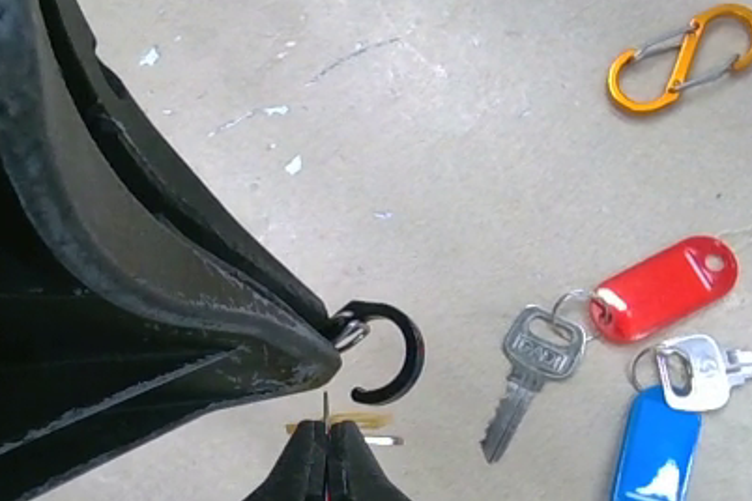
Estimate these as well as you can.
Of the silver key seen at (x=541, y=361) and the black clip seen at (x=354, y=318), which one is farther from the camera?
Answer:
silver key
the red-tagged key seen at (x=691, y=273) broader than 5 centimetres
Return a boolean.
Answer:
False
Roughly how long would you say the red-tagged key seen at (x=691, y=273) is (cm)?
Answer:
4.9
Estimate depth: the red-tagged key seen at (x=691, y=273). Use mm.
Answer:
234
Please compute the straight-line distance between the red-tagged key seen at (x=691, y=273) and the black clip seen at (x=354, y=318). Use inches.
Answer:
5.2
